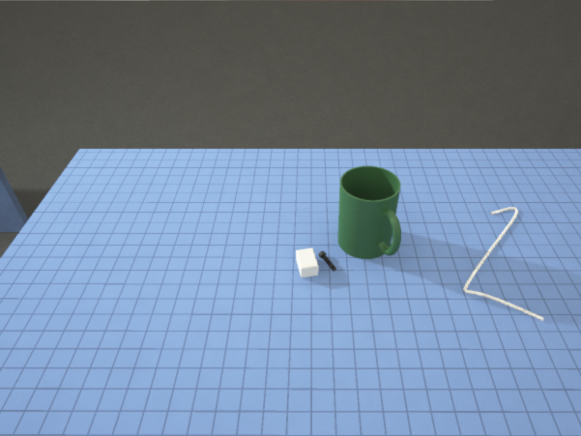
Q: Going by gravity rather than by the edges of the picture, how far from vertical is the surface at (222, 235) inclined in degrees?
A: 90 deg
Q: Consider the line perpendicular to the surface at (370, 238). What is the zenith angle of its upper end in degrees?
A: 89 deg
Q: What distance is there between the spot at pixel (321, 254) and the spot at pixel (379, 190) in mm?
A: 114 mm
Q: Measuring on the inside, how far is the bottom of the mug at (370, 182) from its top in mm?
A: 88 mm
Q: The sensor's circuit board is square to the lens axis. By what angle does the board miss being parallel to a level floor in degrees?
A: 50 deg
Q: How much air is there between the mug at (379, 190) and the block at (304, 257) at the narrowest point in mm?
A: 41 mm
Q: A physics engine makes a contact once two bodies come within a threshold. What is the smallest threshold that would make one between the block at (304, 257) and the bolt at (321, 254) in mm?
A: 7 mm
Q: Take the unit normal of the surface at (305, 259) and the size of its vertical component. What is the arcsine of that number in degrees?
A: 90 deg
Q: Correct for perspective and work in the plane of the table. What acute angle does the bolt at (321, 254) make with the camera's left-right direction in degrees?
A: 62 deg
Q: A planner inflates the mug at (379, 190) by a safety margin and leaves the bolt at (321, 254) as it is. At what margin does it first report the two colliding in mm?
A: 25 mm
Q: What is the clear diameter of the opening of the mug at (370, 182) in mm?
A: 69 mm
